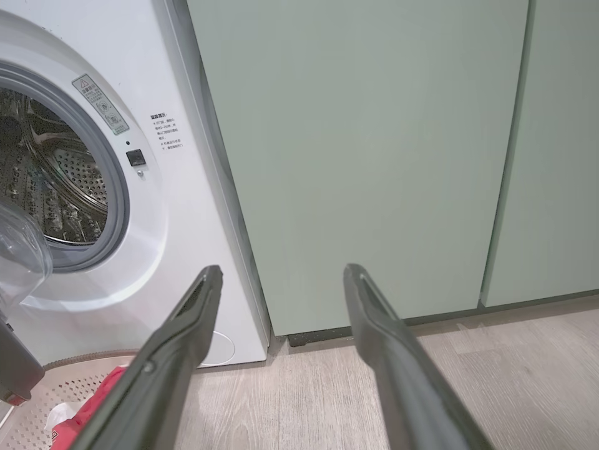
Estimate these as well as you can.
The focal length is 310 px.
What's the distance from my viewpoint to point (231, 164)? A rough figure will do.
46 cm
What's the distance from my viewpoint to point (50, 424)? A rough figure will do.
54 cm
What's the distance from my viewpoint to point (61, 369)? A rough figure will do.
55 cm
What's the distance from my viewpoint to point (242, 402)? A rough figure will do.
60 cm
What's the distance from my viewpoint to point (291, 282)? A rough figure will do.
57 cm
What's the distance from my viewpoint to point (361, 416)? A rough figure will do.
54 cm
